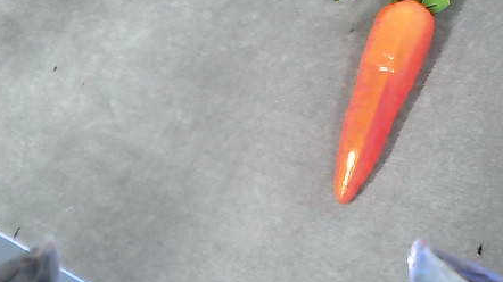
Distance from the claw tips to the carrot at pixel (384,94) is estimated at 0.23 metres.
